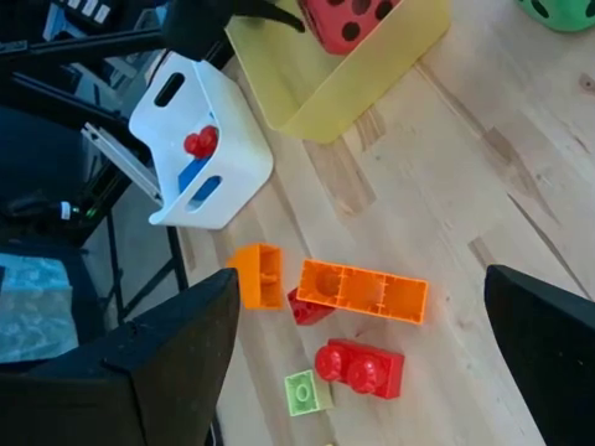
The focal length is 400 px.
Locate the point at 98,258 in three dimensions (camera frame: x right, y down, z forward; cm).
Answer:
(-131.4, 23.5, 280.3)

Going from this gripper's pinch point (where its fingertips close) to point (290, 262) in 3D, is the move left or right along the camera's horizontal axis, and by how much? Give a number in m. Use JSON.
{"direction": "left", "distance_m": 0.026}

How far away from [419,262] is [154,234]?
7.288 feet

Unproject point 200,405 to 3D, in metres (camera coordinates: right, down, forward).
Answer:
(-0.019, 0.037, 0.084)

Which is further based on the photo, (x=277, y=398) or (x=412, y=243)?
(x=277, y=398)

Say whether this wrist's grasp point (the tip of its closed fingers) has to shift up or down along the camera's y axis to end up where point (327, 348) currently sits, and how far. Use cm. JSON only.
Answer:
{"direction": "down", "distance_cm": 8.0}

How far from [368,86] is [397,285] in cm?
17.7

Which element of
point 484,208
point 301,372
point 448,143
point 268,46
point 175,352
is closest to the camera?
point 175,352

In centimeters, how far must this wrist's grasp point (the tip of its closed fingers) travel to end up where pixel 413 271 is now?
21.9

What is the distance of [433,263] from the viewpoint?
30.4 centimetres

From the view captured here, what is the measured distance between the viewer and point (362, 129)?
1.246 ft

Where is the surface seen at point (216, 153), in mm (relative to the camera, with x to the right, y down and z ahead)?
(-76, -67, 394)

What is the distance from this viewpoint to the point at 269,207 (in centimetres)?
44.7

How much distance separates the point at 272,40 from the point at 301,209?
0.777ft

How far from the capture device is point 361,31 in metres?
0.333

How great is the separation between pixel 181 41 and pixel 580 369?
0.308 m

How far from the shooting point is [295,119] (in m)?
0.350

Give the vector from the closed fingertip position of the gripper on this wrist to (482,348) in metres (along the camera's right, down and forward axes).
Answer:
(0.107, 0.068, 0.159)

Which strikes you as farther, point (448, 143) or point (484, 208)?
point (448, 143)

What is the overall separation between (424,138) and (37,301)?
8.425ft

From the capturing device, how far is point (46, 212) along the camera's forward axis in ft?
2.331

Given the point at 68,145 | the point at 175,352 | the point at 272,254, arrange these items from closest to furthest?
1. the point at 175,352
2. the point at 272,254
3. the point at 68,145

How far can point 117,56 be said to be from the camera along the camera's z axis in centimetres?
52.0

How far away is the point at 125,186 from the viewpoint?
71.1 cm

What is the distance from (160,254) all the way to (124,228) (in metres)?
0.529

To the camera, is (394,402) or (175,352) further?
(394,402)

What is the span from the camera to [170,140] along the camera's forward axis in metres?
0.554
